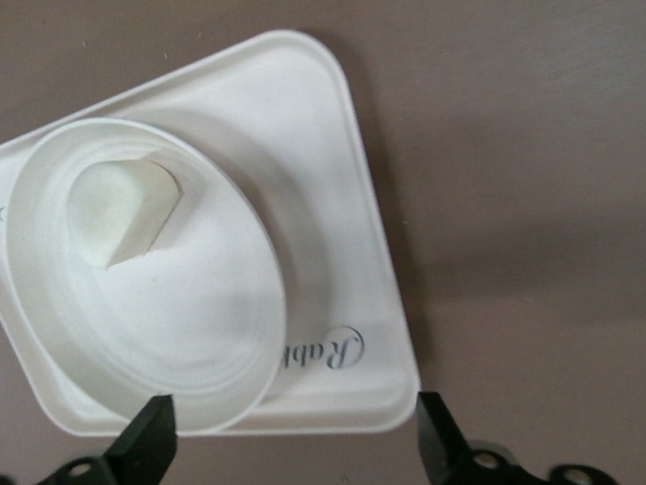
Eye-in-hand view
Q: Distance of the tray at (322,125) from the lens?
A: About 21.5 cm from the camera.
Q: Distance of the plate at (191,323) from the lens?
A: About 28.1 cm from the camera.
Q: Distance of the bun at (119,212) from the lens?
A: About 23.2 cm from the camera.
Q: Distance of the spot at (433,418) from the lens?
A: About 12.7 cm from the camera.
